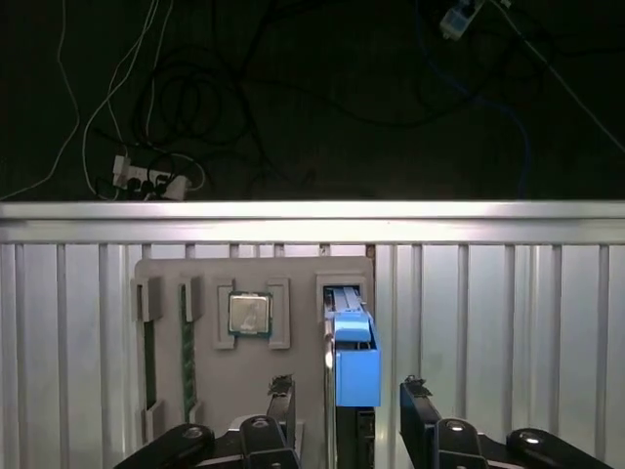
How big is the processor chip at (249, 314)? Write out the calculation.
True size ≈ 3.5 cm
Edge pixels: (249, 292), (249, 334)
Size in the image = 334 - 292 = 42 px
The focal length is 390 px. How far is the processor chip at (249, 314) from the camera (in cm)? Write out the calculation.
Distance from the camera = focal length · true size / size in the image = 390 · 3.5 / 42 = 32.5 cm
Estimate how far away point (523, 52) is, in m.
1.13
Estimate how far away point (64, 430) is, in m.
0.35
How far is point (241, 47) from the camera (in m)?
1.16
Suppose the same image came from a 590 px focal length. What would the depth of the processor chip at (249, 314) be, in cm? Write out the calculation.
Distance from the camera = focal length · true size / size in the image = 590 · 3.5 / 42 = 49.2 cm
